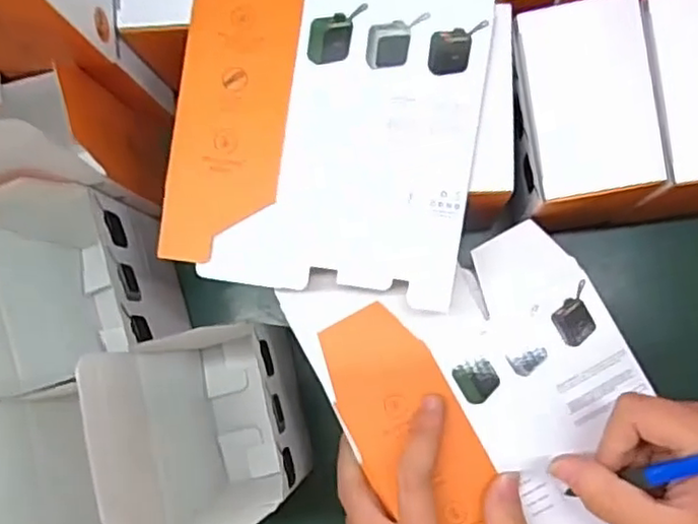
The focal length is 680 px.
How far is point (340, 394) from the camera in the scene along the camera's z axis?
36.4 centimetres

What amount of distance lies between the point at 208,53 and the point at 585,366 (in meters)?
0.261

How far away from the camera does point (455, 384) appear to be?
1.190ft

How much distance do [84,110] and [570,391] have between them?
295mm

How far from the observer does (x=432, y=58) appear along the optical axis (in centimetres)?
35.4

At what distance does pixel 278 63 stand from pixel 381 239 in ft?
0.348

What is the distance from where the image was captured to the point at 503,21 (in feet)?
1.171

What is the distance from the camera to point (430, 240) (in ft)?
1.128

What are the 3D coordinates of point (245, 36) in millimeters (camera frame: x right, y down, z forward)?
(-53, -116, 368)

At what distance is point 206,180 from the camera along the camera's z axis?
0.359 meters

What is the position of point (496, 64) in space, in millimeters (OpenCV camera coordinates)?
(76, -100, 355)

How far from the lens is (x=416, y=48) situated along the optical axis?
356mm

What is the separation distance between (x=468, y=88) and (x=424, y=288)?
0.104m

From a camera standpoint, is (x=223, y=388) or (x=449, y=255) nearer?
(x=449, y=255)

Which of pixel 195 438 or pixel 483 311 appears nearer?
pixel 483 311

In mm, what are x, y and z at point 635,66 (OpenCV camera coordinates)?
(145, -98, 348)

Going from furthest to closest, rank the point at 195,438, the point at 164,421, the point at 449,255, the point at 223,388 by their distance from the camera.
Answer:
the point at 223,388, the point at 195,438, the point at 164,421, the point at 449,255

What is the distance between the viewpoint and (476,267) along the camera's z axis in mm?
377

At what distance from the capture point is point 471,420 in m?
0.359

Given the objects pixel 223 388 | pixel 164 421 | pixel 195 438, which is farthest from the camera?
pixel 223 388

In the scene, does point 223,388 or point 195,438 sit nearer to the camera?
point 195,438

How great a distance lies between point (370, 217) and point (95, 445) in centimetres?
16.9

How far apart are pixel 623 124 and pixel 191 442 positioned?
305mm
